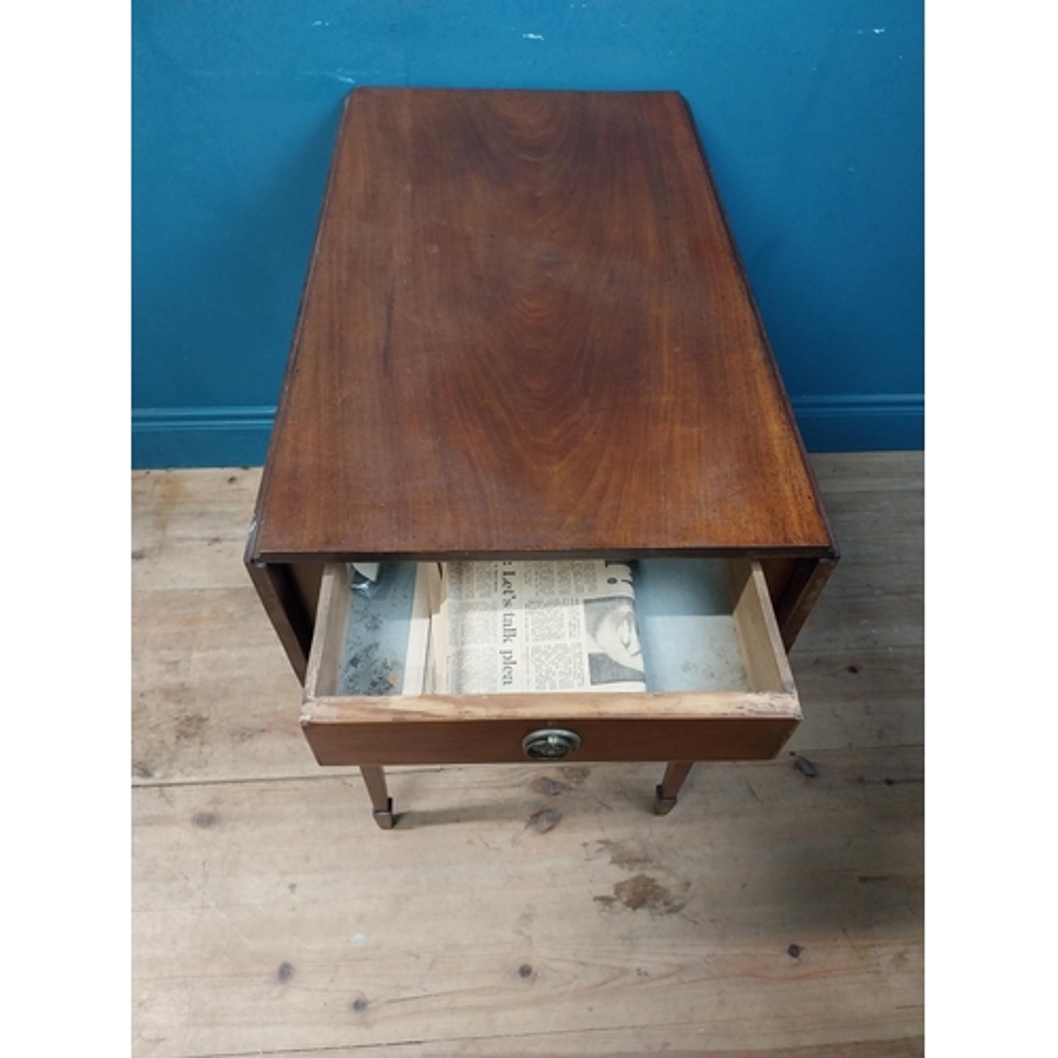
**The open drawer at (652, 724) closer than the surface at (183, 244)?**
yes

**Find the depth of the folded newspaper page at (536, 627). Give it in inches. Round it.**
43

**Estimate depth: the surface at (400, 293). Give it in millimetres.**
1105

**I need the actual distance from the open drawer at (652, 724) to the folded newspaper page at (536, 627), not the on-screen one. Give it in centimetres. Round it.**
17

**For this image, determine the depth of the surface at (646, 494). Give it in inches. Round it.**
38

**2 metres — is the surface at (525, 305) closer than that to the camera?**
yes

